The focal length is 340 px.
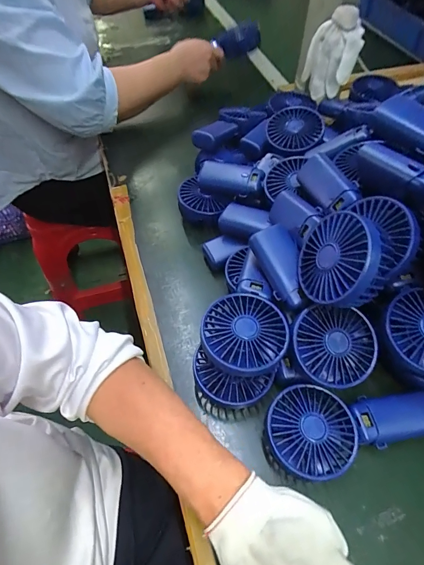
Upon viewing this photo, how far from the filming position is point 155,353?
0.428m

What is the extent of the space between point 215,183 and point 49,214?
578 millimetres

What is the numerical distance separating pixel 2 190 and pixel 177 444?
782 millimetres

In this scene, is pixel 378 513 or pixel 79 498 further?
pixel 79 498

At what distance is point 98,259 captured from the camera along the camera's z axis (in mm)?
1334

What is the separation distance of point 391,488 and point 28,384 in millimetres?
355

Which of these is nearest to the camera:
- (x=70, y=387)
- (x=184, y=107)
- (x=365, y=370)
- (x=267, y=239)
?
(x=70, y=387)

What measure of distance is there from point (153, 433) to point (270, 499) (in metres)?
0.117

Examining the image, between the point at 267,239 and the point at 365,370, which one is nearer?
the point at 365,370

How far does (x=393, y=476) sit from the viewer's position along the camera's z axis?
1.119ft

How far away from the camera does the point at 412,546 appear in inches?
12.26

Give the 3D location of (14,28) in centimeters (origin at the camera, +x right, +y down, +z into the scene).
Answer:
(-28.4, -36.6, 50.6)

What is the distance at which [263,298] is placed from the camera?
0.373 metres

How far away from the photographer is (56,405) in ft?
1.056

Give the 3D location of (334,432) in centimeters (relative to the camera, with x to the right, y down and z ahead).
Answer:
(11.8, 14.5, 33.0)

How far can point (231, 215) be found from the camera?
468mm

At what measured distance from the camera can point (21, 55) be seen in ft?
1.720

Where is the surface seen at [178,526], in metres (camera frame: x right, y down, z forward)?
(-0.041, 0.302, 0.420)

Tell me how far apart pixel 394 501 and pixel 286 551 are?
14.5 cm

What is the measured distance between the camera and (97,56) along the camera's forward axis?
612mm

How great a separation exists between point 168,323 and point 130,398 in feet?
0.420

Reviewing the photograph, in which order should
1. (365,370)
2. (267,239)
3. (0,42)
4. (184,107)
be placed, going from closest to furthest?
(365,370)
(267,239)
(0,42)
(184,107)

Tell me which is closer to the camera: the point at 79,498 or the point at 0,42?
the point at 79,498
